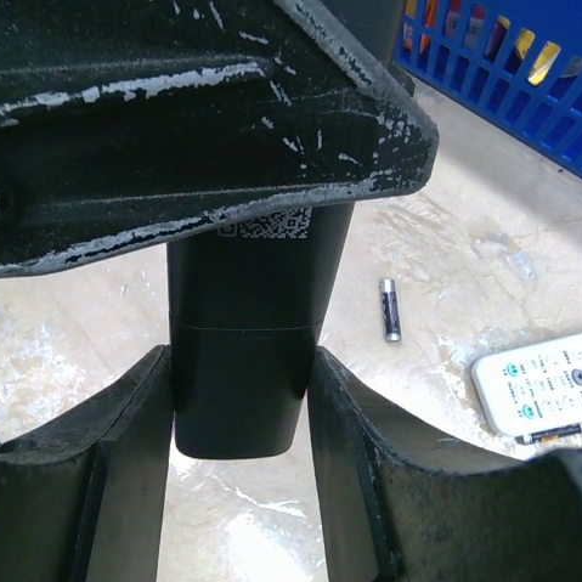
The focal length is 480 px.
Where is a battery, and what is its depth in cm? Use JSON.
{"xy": [386, 284], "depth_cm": 32.4}
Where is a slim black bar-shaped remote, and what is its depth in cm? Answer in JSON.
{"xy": [252, 282], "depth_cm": 11.2}
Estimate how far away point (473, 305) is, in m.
0.317
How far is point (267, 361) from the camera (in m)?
0.127
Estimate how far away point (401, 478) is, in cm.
6.1
